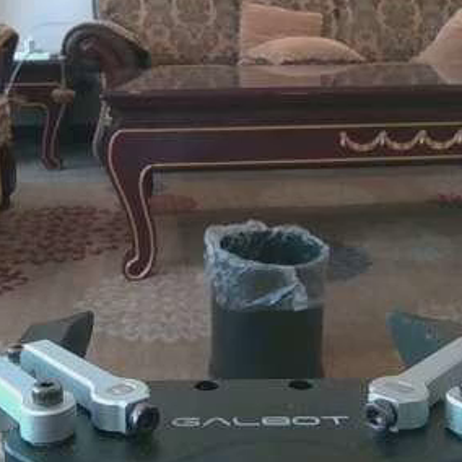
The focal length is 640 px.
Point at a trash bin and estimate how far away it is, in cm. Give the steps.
Location: (265, 270)
Opposite edges: (212, 300), (321, 300)
Size in pixels = 321 - 212 = 109 px
Physical size: about 19.9 cm
Distance = focal length * physical size / size in pixels = 640 * 19.9 / 109 = 116.8 cm
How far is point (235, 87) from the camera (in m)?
1.681
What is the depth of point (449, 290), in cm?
166.4
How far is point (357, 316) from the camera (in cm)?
152.1
